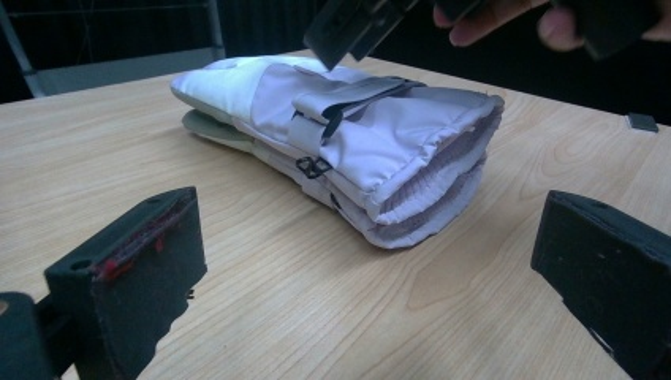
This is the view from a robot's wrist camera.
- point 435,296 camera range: 6 in
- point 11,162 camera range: 11 in
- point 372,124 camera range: 7 in
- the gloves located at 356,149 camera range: 7 in
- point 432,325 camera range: 6 in
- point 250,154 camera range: 11 in
